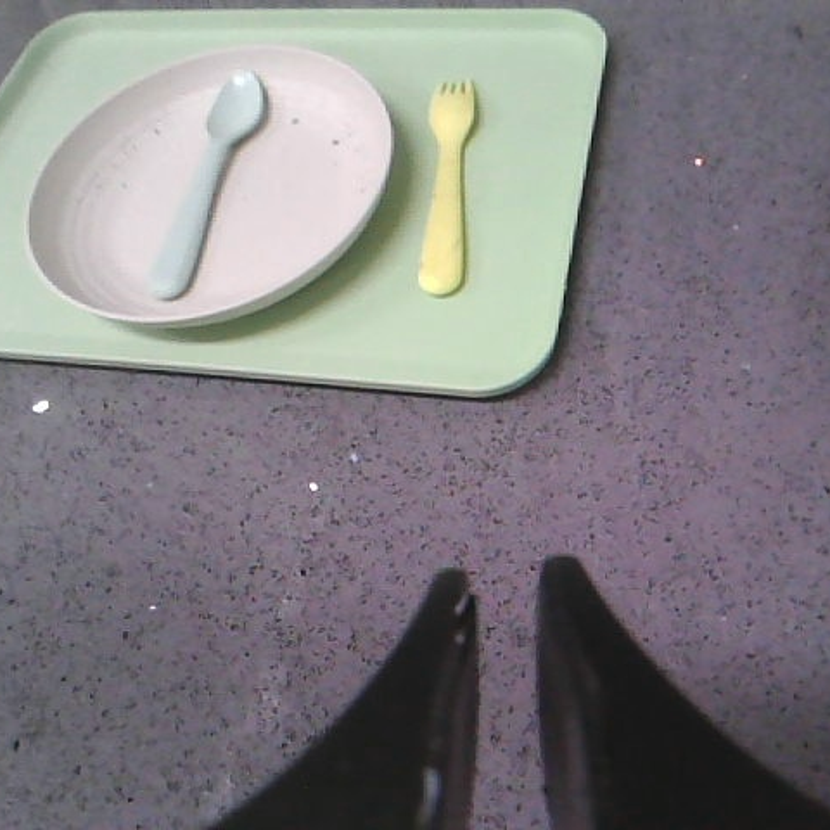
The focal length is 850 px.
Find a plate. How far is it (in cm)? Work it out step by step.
Location: (301, 189)
Edge pixels: (40, 269), (385, 108)
Size in pixels = sqrt((385 - 40)**2 + (269 - 108)**2) = 381 px
Real size ~ 19.4 cm
Depth = focal length * real size / size in pixels = 850 * 19.4 / 381 = 43.3 cm
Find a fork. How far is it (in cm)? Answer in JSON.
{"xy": [455, 99], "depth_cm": 48.5}
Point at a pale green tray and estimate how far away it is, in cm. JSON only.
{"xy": [362, 327], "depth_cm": 41.6}
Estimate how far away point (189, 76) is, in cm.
51.0
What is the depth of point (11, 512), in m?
0.387
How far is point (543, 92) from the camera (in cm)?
48.9
